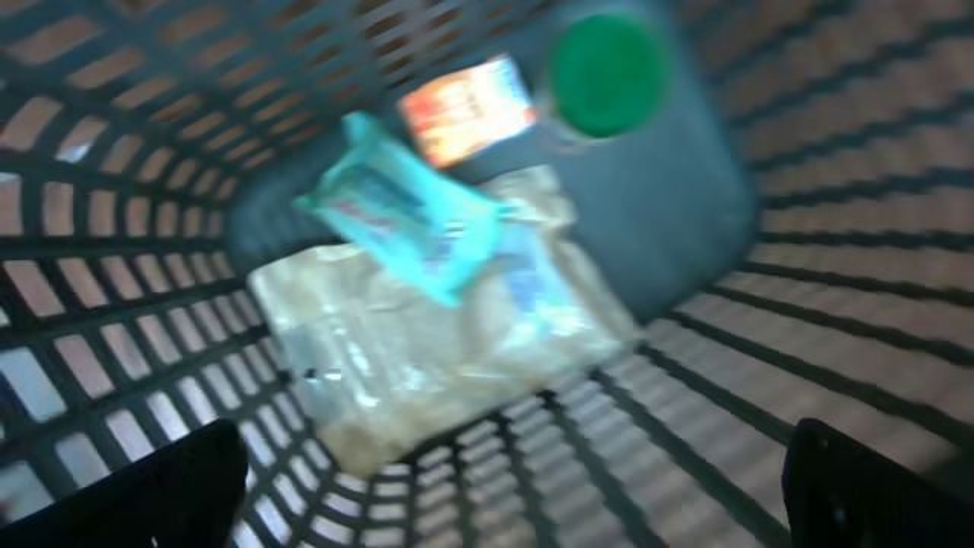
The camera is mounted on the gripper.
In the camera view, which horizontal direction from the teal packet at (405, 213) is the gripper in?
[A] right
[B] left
[A]
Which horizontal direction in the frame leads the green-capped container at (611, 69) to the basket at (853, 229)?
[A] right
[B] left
[A]
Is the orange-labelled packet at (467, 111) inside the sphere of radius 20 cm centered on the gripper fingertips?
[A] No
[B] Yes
[A]
